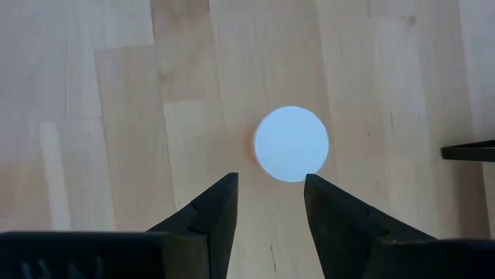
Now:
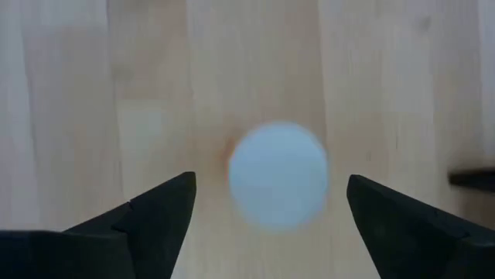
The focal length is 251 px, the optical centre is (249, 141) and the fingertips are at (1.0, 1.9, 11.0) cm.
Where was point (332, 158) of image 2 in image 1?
[336, 139]
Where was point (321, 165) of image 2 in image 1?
[325, 145]
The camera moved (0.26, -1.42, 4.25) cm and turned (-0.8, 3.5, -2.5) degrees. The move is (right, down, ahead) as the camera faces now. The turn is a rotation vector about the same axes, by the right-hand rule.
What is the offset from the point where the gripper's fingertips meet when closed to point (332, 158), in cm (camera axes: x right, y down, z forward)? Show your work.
Same point in image 1: (336, 139)
Lens distortion: small
Corrected for the turn = (336, 139) rotated by (0.8, -3.5, 2.5) degrees = (319, 139)
Disparity in y = 139 − 158 = -19 px
Pixels from centre = 139 − 141 = -2 px
Depth = (focal length × move down − pixels from centre × move ahead) / disparity = (251 × (-1.42) − (-2) × 4.25) / (-19) = (-356.42 − (-8.5)) / (-19) = -347.92 / (-19) = 18.3 cm
Right of the camera = (x − centre x) × depth / focal length = (332 − 249) × 18.3 / 251 = 6.1 cm
Down from the camera = (y − centre y) × depth / focal length = (158 − 141) × 18.3 / 251 = 1.2 cm
Offset = (right, down, depth) − fingertips = (6.1, 1.2, 18.3) − (1.0, 1.9, 11.0) = (5.1, -0.7, 7.3) cm
Between the fingers? no
